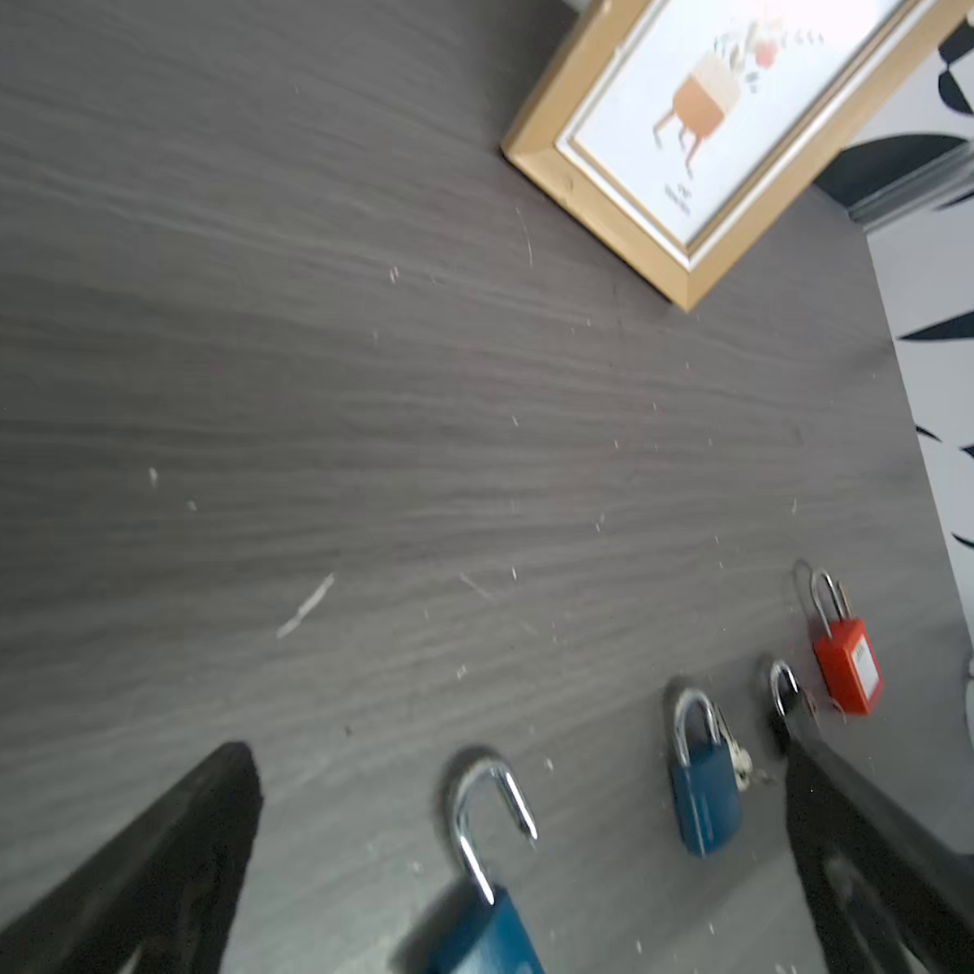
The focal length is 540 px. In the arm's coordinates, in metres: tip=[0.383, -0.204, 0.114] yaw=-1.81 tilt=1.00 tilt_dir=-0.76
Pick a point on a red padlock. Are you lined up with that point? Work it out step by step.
Red padlock: pixel (845, 654)
Where the gripper would land, going straight down: (315, 739)
Gap right in the image ≈ 0.329 m
Gap up in the image ≈ 0.029 m
Image right, in the arm's axes = (cos(yaw), sin(yaw)) = (cos(-1.81), sin(-1.81)) = (-0.237, -0.972)
Image up, in the arm's axes = (-sin(yaw), cos(yaw)) = (0.972, -0.237)
Move = gap right × image right + gap up × image up = 0.329 × (-0.237, -0.972) + 0.029 × (0.972, -0.237) = (-0.050, -0.327) m
Target = tip + move = (0.383, -0.204) + (-0.050, -0.327) = (0.333, -0.531) m
Distance to move = √((-0.050)² + (-0.327)²) = 0.331 m
Lined up (within 0.02 m)? 0.331 ≥ 0.02, so no
